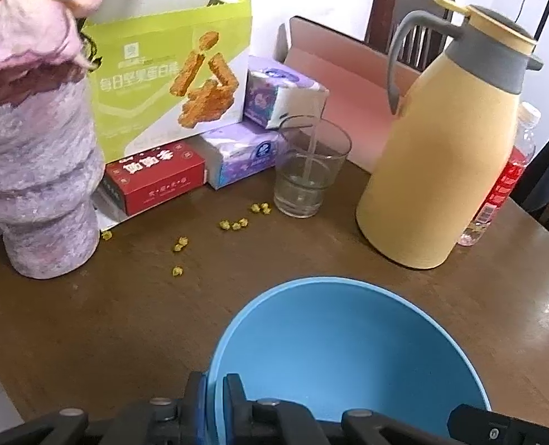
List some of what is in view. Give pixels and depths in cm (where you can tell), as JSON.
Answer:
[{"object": "glass", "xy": [311, 166]}, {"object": "green snack box", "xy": [168, 77], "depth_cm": 42.3}, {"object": "yellow thermos jug", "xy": [436, 160], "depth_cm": 41.8}, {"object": "red box", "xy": [157, 177], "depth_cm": 44.9}]

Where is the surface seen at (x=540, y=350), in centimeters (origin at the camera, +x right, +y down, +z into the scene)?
(37.3, 15.6, 46.9)

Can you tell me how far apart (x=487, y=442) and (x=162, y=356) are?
29.2cm

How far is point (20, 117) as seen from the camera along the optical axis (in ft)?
0.84

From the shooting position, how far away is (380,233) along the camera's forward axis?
0.51m

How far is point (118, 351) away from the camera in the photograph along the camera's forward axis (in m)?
0.36

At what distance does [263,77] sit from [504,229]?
1.510 feet

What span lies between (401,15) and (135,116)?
687 mm

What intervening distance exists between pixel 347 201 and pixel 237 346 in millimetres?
429

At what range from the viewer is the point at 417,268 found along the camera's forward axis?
0.52 m

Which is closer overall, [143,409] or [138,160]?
[143,409]

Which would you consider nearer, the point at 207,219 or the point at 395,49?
the point at 395,49

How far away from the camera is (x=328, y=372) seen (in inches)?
8.75

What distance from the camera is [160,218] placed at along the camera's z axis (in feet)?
1.60

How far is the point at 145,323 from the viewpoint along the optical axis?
38.6 cm

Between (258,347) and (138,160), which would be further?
(138,160)

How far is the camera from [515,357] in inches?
17.70

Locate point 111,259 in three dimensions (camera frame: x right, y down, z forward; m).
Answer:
(-0.178, 0.038, 0.431)
